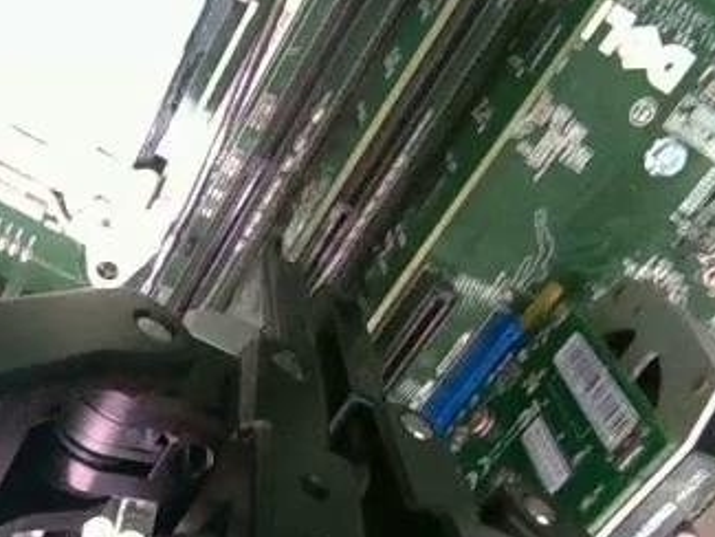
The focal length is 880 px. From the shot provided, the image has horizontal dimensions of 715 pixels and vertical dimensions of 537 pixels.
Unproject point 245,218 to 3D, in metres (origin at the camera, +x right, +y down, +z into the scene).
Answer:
(-0.025, -0.011, 0.195)

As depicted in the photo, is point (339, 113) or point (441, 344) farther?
point (441, 344)

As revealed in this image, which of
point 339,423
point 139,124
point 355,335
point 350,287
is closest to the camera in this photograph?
point 339,423

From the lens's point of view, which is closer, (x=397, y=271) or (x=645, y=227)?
(x=397, y=271)

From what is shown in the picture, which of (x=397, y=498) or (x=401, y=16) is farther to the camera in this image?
(x=401, y=16)

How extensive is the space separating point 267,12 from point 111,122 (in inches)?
1.51

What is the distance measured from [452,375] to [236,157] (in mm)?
73

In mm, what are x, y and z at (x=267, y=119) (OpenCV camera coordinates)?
(-19, -31, 186)

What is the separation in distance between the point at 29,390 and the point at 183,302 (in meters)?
0.111

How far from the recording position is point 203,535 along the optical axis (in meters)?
0.087

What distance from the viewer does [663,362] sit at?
15.9 cm

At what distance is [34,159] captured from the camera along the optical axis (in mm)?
182

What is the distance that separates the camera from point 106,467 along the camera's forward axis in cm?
10.8

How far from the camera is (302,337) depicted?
14.1 centimetres

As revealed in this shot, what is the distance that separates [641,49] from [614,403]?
75 millimetres

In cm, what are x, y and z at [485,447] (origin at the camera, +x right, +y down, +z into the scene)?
(2.7, 3.8, 18.7)

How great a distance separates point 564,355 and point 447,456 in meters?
0.059

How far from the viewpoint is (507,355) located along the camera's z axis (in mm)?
200

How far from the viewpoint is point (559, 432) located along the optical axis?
167 mm

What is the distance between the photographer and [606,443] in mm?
154

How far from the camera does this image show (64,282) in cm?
19.8

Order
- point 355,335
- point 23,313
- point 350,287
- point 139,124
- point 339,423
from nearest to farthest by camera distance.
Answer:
point 23,313, point 339,423, point 355,335, point 139,124, point 350,287

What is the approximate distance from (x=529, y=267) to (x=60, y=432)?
0.417ft
